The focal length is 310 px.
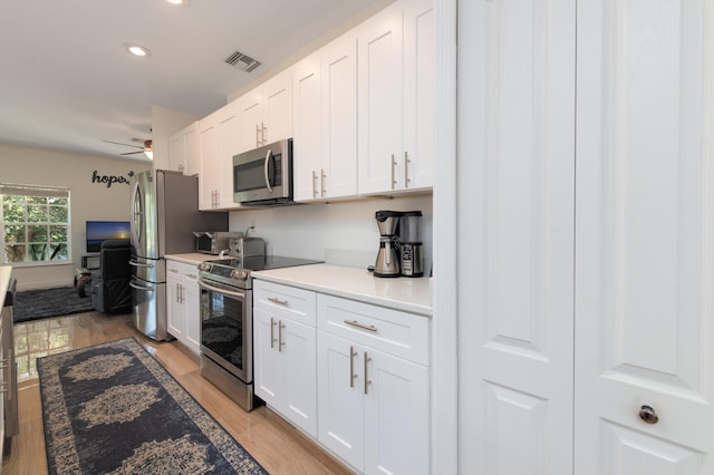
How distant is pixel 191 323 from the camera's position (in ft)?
9.09

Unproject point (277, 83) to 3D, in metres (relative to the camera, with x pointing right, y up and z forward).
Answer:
(-0.59, 1.14, 2.32)

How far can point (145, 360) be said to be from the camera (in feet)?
9.02

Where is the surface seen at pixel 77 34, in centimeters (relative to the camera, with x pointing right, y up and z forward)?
(-211, 154, 237)

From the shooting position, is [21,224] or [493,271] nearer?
[493,271]

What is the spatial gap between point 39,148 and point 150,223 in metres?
4.69

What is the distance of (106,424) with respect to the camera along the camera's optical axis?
1.86 metres

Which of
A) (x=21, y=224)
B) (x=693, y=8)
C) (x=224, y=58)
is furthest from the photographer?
(x=21, y=224)

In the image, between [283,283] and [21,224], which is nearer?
[283,283]

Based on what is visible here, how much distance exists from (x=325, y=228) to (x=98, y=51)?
2405mm

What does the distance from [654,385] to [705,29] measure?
2.46 ft

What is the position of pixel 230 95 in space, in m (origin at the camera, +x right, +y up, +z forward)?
(-1.41, 1.59, 3.51)

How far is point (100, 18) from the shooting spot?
2199mm

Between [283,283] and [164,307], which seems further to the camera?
[164,307]

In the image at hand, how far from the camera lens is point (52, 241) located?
6.05m

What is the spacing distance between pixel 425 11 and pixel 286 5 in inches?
43.1

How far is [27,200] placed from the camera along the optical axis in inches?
227

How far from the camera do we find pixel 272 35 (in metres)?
2.40

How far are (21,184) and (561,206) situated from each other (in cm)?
814

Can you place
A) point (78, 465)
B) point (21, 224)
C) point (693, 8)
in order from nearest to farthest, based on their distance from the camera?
point (693, 8) → point (78, 465) → point (21, 224)

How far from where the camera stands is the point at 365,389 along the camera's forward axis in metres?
1.36

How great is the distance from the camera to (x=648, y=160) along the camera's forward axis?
2.27 feet

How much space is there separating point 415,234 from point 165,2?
2186 mm
